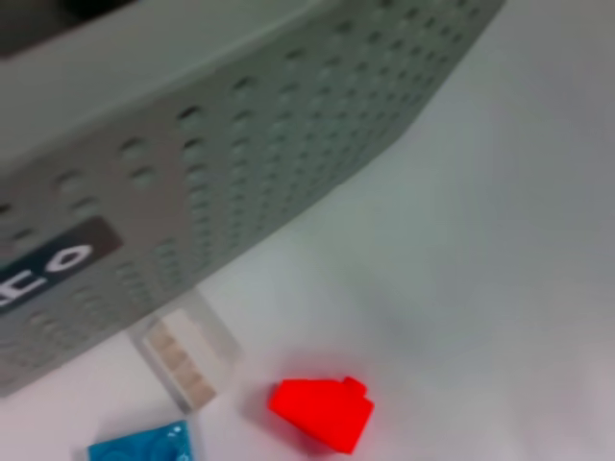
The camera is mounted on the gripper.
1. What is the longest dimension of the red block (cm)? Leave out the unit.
3.0
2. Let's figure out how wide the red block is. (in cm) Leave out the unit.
1.9
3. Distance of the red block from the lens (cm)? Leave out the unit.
19.3
